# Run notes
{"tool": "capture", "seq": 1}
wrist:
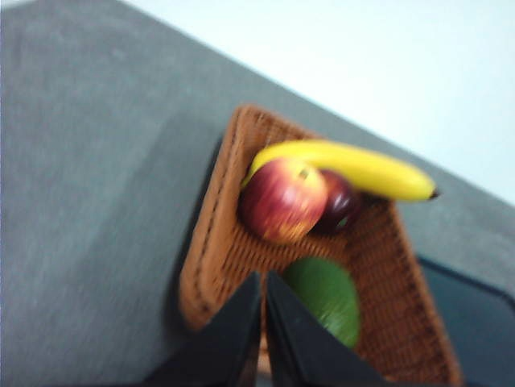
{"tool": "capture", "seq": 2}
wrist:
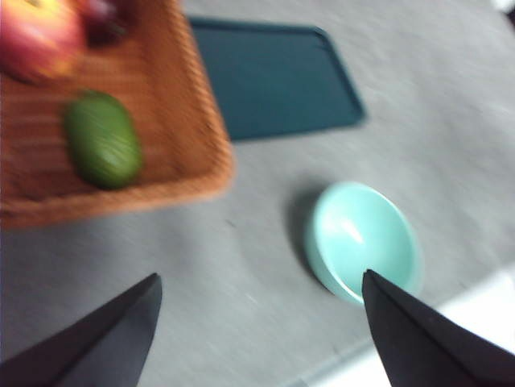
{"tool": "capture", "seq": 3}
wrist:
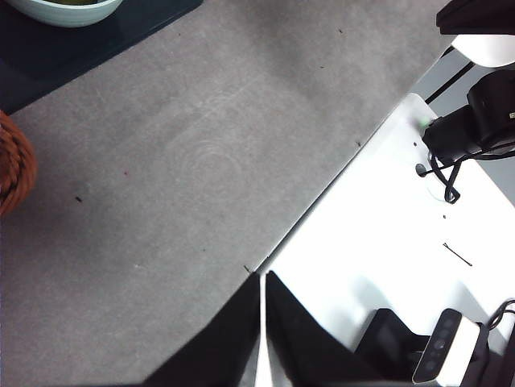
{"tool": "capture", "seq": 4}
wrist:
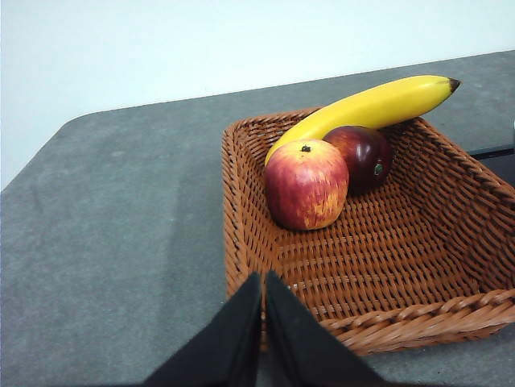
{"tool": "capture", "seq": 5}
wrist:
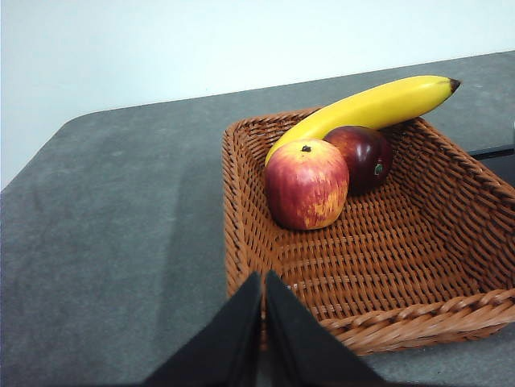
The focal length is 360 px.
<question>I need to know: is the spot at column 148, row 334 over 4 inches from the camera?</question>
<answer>yes</answer>
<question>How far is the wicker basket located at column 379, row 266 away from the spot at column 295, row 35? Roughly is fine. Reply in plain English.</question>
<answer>I'd say 20 inches.</answer>
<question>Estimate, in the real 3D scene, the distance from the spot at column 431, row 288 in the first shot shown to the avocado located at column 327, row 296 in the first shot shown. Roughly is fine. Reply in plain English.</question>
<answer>I'd say 9 inches.</answer>
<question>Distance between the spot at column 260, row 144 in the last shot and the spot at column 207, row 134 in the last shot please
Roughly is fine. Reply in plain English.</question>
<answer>Just about 6 inches.</answer>
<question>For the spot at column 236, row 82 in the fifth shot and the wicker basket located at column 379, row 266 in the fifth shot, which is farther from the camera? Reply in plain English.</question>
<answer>The spot at column 236, row 82 in the fifth shot is more distant.</answer>
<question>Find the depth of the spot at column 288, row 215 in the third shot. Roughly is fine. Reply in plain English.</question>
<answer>Close to 15 inches.</answer>
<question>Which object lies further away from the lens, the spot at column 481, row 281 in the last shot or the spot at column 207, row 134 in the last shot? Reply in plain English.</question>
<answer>The spot at column 207, row 134 in the last shot is further away.</answer>
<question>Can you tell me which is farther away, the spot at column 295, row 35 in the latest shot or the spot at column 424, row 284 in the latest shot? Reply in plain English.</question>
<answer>I think the spot at column 295, row 35 in the latest shot.</answer>
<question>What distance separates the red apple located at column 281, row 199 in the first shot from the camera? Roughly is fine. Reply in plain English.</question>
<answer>Approximately 12 inches.</answer>
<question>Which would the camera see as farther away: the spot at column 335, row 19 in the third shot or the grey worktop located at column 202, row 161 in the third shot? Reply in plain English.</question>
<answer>That's the spot at column 335, row 19 in the third shot.</answer>
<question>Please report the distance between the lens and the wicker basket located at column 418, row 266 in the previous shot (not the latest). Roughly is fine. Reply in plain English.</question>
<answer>It's 11 inches away.</answer>
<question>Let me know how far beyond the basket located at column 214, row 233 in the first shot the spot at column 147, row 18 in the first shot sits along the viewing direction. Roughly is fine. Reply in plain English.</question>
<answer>Approximately 16 inches.</answer>
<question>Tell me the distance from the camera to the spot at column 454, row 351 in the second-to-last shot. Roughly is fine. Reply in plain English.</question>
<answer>The depth is 9 inches.</answer>
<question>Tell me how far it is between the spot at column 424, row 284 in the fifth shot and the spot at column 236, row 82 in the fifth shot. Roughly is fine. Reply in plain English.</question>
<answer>Best guess: 21 inches.</answer>
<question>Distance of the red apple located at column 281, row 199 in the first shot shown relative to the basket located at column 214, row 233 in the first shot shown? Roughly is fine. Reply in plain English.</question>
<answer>They're about 3 inches apart.</answer>
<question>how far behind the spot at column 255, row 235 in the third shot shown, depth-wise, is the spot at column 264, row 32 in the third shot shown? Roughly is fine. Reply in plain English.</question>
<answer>Close to 3 inches.</answer>
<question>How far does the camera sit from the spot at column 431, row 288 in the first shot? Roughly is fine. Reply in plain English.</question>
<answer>I'd estimate 17 inches.</answer>
